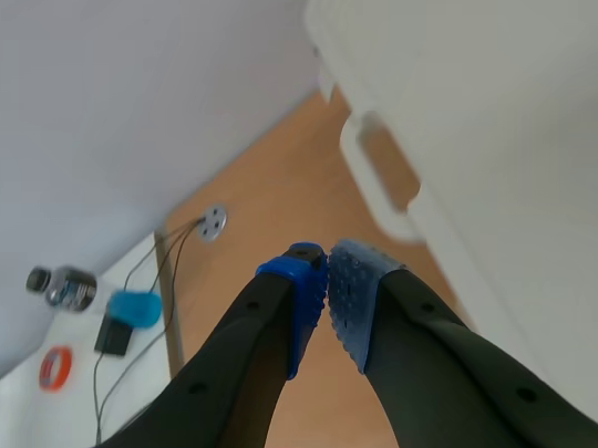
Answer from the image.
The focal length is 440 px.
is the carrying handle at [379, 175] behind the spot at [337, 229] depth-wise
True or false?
false
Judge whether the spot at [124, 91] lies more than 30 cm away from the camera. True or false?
true
